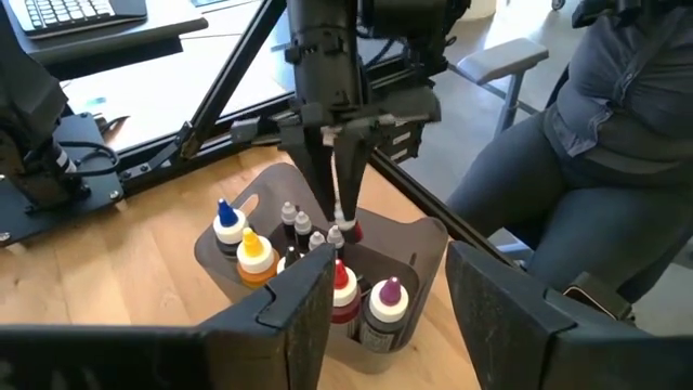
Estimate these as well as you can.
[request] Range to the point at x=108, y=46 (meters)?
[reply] 0.592 m.
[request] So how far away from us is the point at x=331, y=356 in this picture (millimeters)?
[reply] 321 mm.
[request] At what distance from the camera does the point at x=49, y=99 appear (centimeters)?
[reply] 33.1 cm.
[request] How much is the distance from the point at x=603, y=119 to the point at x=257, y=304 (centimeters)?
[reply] 74.0 cm.
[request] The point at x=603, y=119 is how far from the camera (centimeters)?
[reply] 61.6 cm.
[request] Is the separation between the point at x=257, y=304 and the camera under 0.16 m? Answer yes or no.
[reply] Yes.
